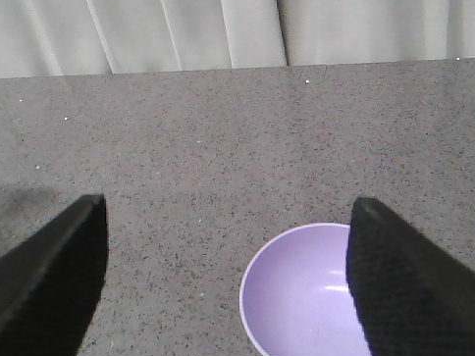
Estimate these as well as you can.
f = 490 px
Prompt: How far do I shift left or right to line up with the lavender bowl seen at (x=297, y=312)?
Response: Right: 5.7 centimetres.

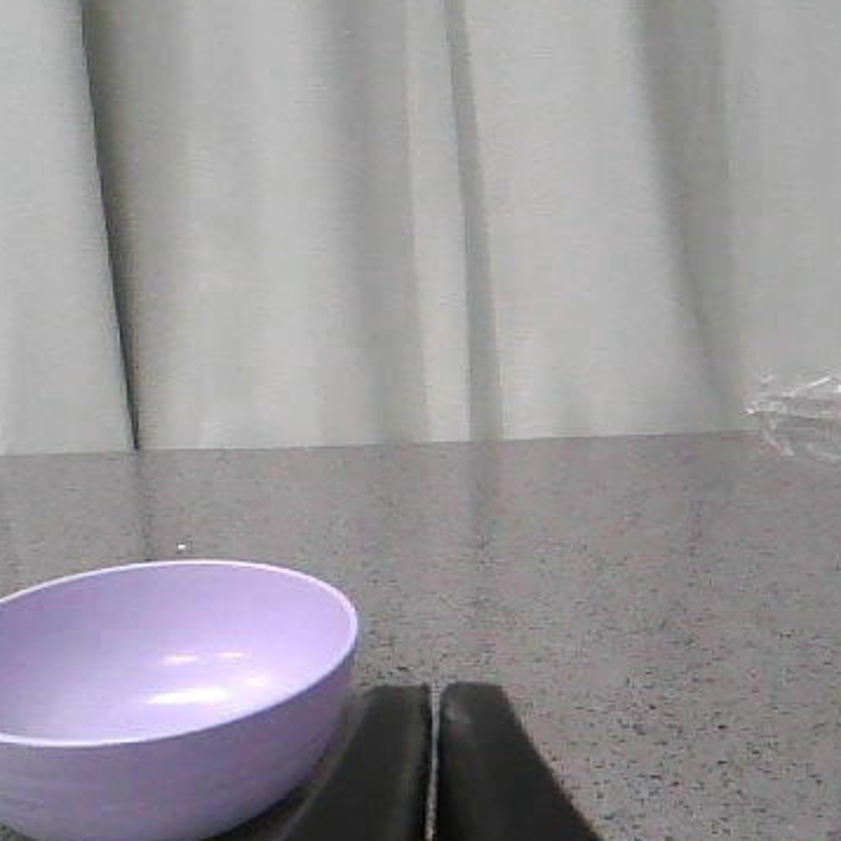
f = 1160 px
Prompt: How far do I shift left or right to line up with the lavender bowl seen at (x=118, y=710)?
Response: Left: 10.6 centimetres.

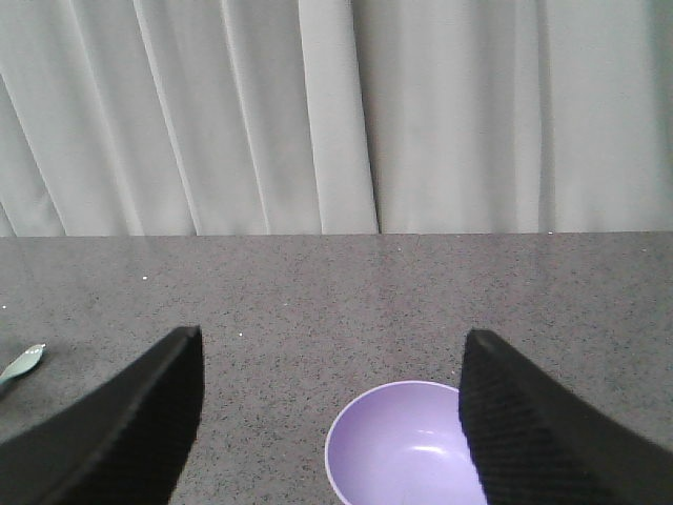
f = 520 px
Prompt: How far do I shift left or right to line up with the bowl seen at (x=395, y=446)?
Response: Right: 5.1 centimetres.

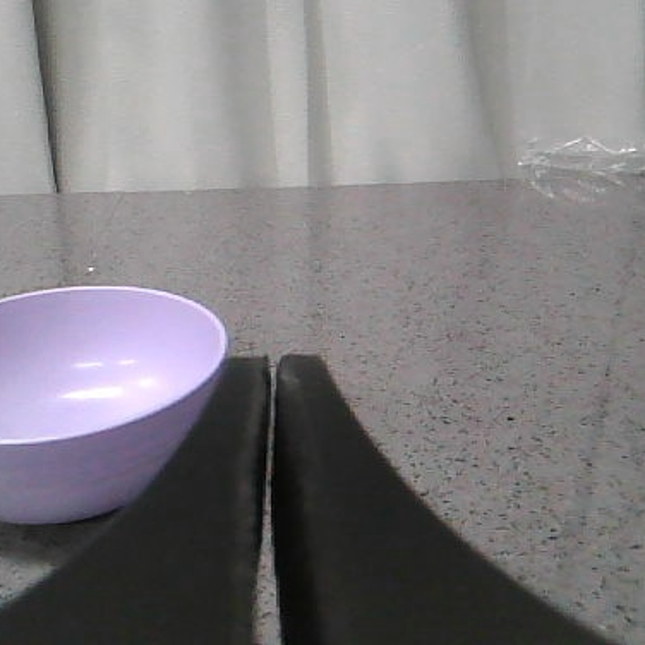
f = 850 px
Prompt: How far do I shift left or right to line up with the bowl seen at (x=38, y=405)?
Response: Left: 10.1 centimetres.

